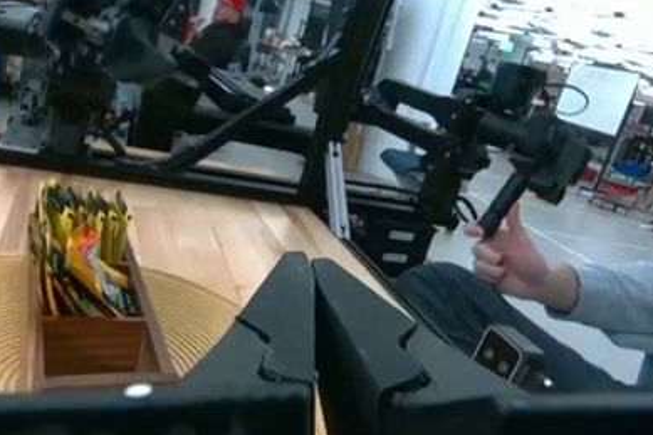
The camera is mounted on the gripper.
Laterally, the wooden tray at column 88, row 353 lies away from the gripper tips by 0.12 metres left.
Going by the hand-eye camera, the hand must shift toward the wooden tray down.
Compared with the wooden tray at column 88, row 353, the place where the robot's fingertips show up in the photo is higher.
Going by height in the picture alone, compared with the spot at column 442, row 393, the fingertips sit higher.
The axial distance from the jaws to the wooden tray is 0.18 metres.
